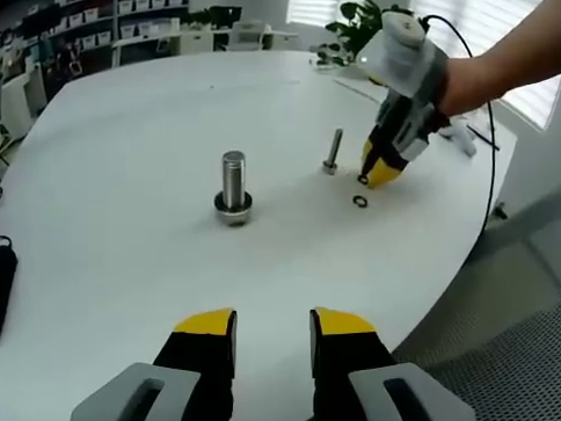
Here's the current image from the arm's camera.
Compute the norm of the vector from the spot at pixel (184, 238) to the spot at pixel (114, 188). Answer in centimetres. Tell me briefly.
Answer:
Roughly 12.6 centimeters.
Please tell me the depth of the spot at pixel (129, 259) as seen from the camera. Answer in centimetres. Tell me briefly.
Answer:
It's 18.4 centimeters away.
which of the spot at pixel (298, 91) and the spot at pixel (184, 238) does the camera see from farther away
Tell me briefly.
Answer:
Probably the spot at pixel (298, 91).
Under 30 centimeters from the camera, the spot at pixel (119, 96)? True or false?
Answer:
False
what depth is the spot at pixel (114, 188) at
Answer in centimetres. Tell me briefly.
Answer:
24.2 centimeters.
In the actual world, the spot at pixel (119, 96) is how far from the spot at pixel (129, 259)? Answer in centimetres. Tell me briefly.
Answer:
Straight line: 50.4 centimeters.
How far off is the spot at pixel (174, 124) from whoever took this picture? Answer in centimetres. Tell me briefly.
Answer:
Estimated at 36.6 centimeters.
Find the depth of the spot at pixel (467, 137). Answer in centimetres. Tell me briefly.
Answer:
The depth is 46.6 centimeters.
